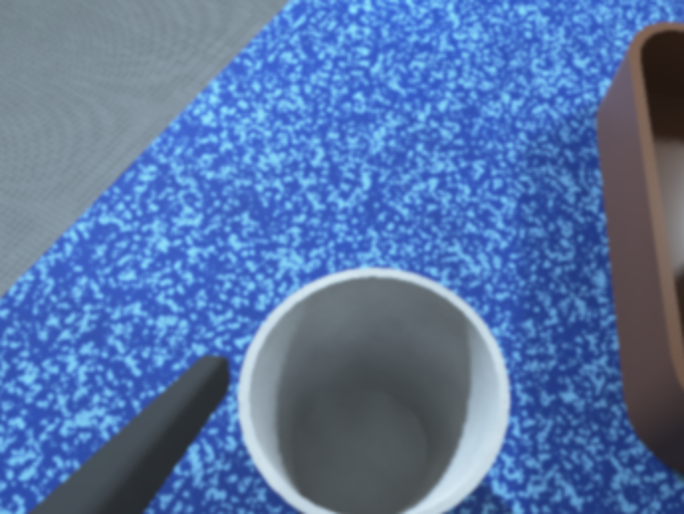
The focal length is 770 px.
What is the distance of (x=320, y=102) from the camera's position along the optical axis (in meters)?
0.388

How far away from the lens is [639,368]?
303mm

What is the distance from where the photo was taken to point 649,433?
0.985 feet

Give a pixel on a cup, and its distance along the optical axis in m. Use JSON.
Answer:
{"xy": [373, 399], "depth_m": 0.311}

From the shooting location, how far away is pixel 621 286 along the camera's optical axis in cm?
33.1

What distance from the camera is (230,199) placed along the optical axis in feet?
1.175

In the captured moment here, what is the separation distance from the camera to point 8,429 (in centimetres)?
30.7

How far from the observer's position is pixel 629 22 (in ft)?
1.413

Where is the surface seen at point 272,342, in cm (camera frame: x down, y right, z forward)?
(2.6, -2.0, 25.0)

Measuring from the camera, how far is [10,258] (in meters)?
1.219
